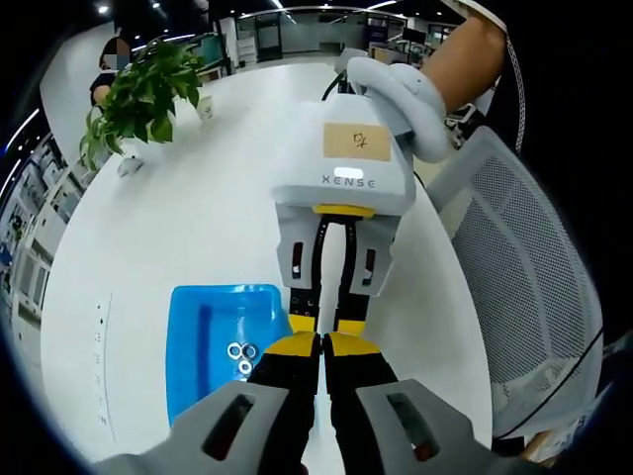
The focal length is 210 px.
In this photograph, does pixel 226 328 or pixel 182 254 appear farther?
pixel 182 254

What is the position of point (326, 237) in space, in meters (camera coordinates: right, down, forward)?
(0.008, -0.001, 0.276)

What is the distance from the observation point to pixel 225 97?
695 millimetres

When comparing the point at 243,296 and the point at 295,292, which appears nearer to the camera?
the point at 295,292

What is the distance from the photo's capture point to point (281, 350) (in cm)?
8.4

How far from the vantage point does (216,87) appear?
888mm

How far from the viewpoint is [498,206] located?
222 millimetres

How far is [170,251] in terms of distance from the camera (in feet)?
0.870

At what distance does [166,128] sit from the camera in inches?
12.86

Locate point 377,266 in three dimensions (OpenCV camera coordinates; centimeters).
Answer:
(4.1, 2.1, 14.7)

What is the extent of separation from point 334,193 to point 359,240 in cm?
7.4

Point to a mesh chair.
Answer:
[534, 298]

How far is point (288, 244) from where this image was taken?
0.149 metres

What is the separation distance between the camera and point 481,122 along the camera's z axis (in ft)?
4.654

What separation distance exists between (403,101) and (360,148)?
2.9cm

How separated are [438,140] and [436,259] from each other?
0.224m

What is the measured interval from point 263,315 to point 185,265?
0.143 meters

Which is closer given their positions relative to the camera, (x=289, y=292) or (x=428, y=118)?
(x=428, y=118)
